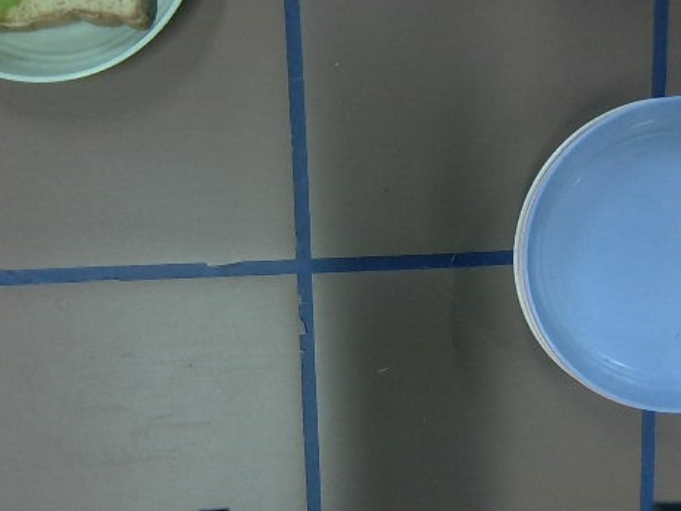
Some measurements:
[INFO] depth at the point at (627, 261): 0.457 m
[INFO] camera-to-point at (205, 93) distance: 0.452 m
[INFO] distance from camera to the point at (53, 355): 0.470 m
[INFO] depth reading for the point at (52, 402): 0.473 m
